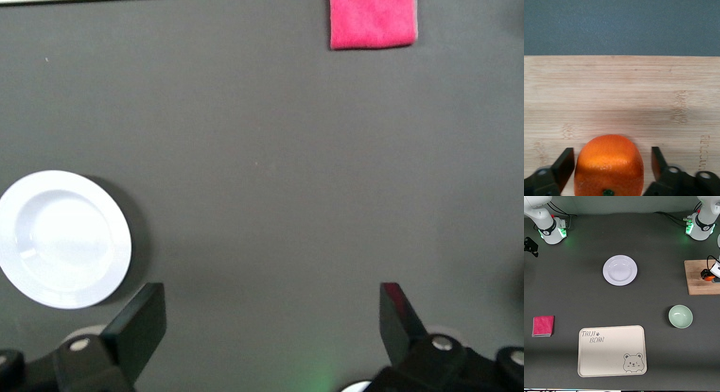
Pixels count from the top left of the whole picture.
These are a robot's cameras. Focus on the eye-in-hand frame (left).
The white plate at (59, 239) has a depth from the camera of 58 cm.
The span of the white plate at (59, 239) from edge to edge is 23 cm.
